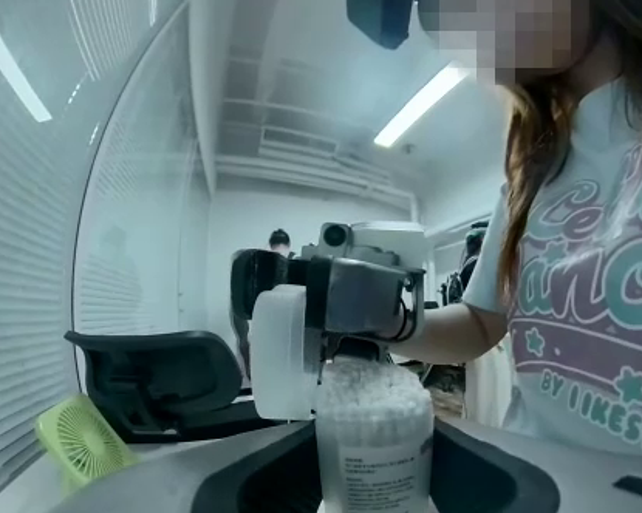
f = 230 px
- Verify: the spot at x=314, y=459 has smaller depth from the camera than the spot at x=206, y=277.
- yes
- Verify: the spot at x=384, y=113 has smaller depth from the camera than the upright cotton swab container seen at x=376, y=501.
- no
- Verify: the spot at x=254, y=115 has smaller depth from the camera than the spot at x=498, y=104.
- no
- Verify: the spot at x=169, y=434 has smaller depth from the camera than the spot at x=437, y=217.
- yes
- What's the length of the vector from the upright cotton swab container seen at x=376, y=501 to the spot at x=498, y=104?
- 3.2 m
